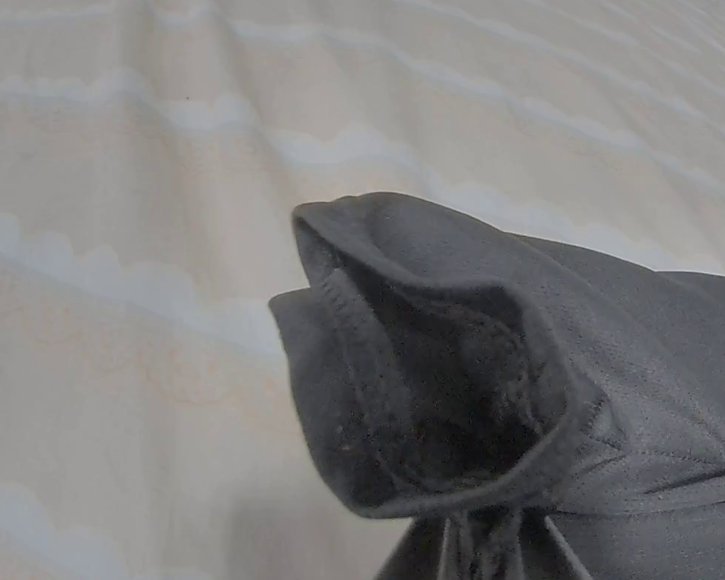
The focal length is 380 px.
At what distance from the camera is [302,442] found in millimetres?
101

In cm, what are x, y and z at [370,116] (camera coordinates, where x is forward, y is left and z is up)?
(15.6, -0.1, 7.2)

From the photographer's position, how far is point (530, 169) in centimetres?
15.0

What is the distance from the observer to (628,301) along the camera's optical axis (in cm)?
11.4

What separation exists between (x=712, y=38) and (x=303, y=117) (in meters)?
0.530

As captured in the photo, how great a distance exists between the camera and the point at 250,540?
3.51 inches

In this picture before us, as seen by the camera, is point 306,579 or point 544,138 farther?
point 544,138

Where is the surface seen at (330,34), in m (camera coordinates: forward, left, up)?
(0.184, 0.023, 0.131)

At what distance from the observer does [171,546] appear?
0.286 ft

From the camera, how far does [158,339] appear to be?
0.363ft

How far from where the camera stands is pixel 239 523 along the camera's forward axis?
9.1cm

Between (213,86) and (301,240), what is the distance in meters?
0.091

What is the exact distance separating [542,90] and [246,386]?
198mm

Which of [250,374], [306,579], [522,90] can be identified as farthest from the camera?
[522,90]

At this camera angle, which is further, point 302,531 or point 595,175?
point 595,175

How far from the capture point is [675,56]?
9.35 inches

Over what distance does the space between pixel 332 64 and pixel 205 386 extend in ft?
0.484

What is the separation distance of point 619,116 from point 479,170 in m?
0.115

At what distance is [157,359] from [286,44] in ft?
0.506

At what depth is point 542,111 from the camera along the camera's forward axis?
171 mm

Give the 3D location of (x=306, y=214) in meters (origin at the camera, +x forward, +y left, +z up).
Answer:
(0.127, 0.018, 0.024)

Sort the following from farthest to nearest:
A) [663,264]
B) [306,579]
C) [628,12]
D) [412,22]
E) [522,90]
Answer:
[628,12]
[412,22]
[522,90]
[663,264]
[306,579]

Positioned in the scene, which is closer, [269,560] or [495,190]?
[269,560]
